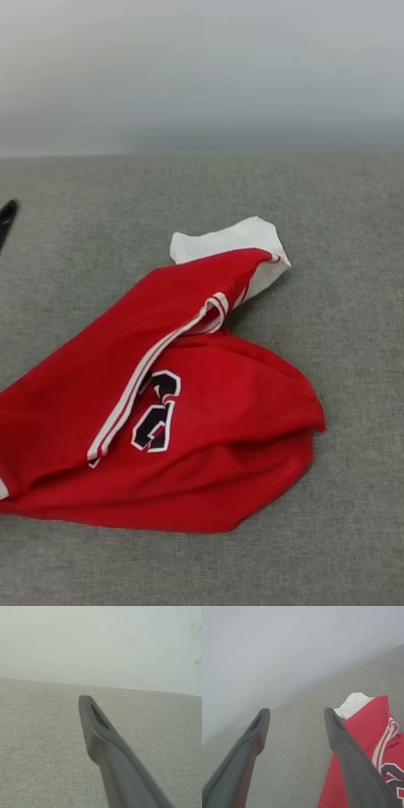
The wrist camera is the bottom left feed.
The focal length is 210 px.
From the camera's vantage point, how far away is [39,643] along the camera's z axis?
58.6 cm

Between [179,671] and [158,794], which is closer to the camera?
[158,794]

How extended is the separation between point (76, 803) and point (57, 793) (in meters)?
0.021

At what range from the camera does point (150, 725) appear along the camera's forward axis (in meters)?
0.369

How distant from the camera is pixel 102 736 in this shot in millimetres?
85

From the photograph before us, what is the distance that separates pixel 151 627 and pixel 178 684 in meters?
0.200

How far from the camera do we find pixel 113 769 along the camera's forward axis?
0.075 metres

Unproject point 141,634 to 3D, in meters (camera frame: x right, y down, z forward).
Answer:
(0.110, -0.204, 0.616)

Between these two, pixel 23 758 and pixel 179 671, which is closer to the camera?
pixel 23 758

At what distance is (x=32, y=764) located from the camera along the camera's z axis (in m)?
0.243

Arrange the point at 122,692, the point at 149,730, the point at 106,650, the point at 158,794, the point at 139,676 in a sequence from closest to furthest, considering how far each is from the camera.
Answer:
the point at 158,794 < the point at 149,730 < the point at 122,692 < the point at 106,650 < the point at 139,676

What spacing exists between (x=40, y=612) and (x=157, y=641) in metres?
0.340

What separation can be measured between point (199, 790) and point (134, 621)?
456mm

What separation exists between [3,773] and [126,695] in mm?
302

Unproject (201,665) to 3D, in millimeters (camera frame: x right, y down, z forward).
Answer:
(280, -123, 688)

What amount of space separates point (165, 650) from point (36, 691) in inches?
16.35

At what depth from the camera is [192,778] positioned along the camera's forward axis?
29.2 cm

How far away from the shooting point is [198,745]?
0.353m

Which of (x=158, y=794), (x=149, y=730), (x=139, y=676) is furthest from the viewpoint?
(x=139, y=676)

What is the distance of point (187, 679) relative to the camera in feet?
2.321

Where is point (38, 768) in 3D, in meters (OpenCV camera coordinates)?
(-0.074, 0.075, 0.240)

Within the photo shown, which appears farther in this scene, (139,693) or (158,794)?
(139,693)

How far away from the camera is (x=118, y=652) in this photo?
2.082ft
